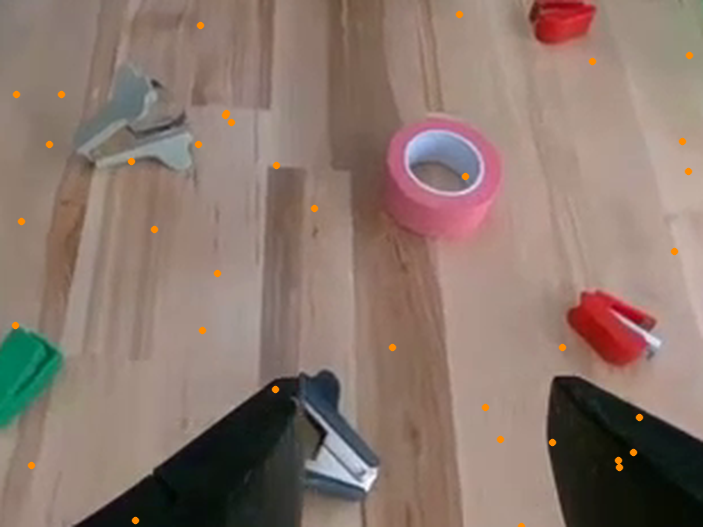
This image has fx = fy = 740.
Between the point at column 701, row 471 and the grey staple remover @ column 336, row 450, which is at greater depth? the grey staple remover @ column 336, row 450
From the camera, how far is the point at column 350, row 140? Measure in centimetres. 41.6 centimeters
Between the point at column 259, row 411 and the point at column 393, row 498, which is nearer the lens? the point at column 259, row 411
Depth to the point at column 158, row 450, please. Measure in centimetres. 31.2 centimeters
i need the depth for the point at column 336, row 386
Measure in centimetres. 30.3 centimeters
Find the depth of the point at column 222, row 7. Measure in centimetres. 46.1 centimeters
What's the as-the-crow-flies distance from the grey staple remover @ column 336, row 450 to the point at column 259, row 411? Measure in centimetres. 22.0 centimeters
